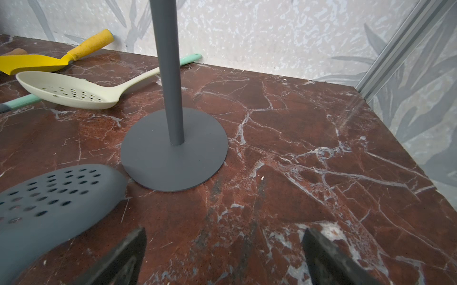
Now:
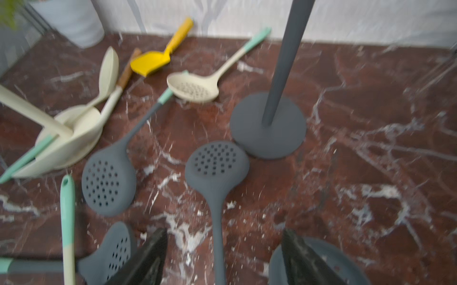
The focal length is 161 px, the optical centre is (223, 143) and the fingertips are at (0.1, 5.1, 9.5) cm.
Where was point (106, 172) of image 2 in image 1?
out of view
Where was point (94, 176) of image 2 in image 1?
out of view
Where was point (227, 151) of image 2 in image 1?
[86, 179]
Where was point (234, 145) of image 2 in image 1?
[109, 171]
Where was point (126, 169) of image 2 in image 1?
out of view
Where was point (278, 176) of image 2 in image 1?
[179, 219]
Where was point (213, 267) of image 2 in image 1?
out of view
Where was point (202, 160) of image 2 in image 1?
[22, 195]
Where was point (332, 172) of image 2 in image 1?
[259, 207]
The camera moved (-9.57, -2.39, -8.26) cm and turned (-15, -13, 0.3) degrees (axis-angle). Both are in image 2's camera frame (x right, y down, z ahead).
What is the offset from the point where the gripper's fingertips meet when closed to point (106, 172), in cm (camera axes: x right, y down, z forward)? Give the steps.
In image 1: out of view, so can't triangulate
Estimated depth: about 24.8 cm
Right of the camera: about -18.1 cm
Down from the camera: about 4.2 cm
Offset = (right, down, depth) - fingertips = (-18.1, 4.2, 24.8) - (0.1, 5.1, 9.5) = (-18.2, -0.9, 15.3) cm
Would closing now pinch that exact spot? no
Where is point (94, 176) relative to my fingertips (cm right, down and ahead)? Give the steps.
In image 1: out of view, so can't triangulate
Estimated depth: about 25.8 cm
Right of the camera: about -20.7 cm
Down from the camera: about 4.9 cm
Offset = (right, down, depth) - fingertips = (-20.7, 4.9, 25.8) - (0.1, 5.1, 9.5) = (-20.8, -0.2, 16.3) cm
Would closing now pinch that exact spot? no
